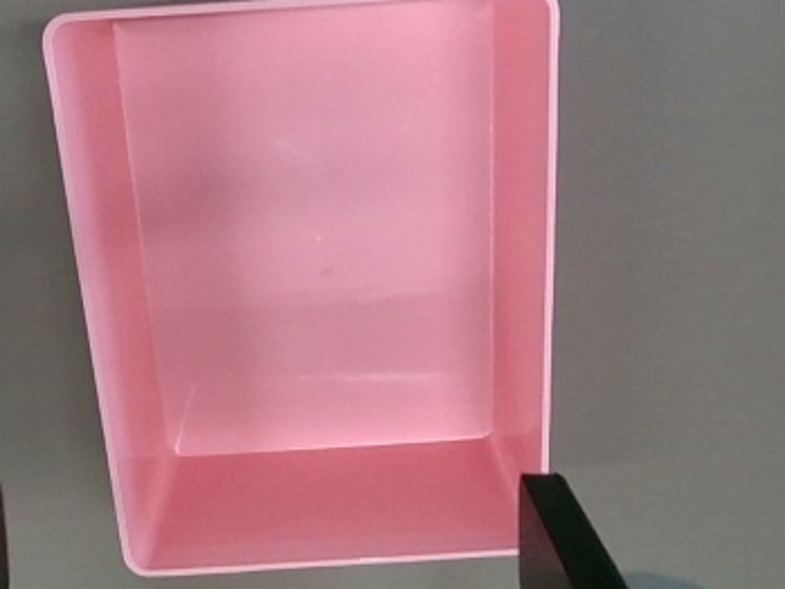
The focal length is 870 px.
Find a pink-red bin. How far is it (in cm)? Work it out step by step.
Pixel: (316, 216)
Edge pixels: (298, 0), (331, 566)
Span in the image = sqrt((331 - 298)**2 + (566 - 0)**2) = 567 px
Real span ~ 32.5 cm
Distance from the camera = focal length * real span / span in the image = 870 * 32.5 / 567 = 49.9 cm
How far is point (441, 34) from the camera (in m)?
0.502
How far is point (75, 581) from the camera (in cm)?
61.5
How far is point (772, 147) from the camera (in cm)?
52.6
